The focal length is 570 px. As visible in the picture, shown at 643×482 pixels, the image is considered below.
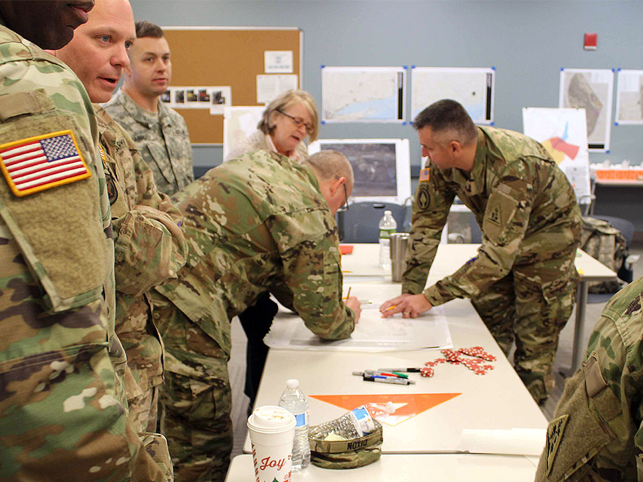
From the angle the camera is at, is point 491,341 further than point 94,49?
Yes

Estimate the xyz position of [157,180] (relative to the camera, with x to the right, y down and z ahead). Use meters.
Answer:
(-0.76, -0.28, 2.71)

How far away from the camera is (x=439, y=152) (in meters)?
2.30

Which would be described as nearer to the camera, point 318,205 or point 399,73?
point 318,205

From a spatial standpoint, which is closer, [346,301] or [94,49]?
[94,49]

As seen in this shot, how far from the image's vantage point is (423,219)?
2.56 m

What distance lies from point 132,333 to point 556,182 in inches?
72.3

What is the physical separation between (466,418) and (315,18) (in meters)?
5.45

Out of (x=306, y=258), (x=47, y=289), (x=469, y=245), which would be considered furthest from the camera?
(x=469, y=245)

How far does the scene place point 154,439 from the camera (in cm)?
91

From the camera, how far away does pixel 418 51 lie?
6034mm

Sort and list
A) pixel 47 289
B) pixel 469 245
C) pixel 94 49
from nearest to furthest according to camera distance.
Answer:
pixel 47 289, pixel 94 49, pixel 469 245

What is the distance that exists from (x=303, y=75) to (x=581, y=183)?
312cm

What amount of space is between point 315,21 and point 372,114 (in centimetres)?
113

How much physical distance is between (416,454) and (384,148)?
16.1ft

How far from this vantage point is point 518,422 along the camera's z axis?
1.34m

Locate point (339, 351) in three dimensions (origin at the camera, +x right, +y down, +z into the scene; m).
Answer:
(0.06, 0.35, 1.78)

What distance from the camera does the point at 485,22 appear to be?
595 centimetres

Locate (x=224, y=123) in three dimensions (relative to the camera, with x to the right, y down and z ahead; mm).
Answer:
(-999, -1213, 5930)

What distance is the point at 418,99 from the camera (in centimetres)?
612

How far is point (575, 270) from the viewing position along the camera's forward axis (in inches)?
96.6

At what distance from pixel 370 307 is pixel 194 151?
4.58 meters

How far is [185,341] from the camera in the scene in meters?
1.73
